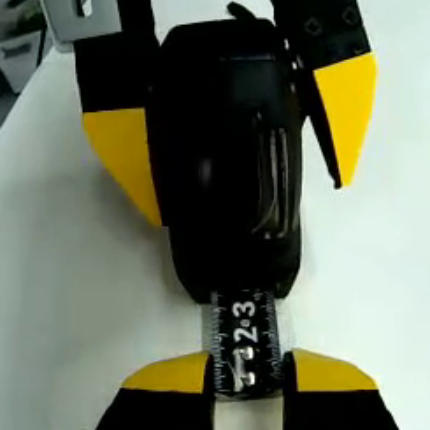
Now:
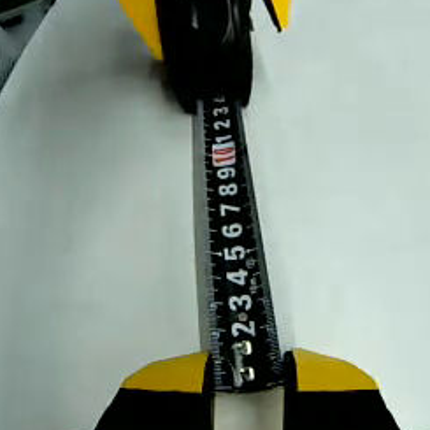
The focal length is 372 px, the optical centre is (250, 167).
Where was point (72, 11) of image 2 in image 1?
[57, 80]
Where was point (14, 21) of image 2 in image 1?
[22, 50]
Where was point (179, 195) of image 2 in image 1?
hidden
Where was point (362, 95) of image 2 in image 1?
[425, 258]
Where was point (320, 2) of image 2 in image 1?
hidden
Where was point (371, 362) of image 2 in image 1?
out of view
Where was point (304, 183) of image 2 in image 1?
hidden
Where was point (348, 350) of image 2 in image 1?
out of view
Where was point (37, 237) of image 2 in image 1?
out of view
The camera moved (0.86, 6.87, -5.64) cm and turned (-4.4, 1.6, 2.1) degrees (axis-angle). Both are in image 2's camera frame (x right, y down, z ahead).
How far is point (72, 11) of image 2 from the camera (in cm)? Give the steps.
In image 1: (57, 80)
Lens distortion: too large to triangulate
Estimated depth ~ 31.0 cm
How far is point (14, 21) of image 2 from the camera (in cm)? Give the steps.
In image 1: (22, 50)
Lens distortion: too large to triangulate
Estimated depth ~ 114.4 cm
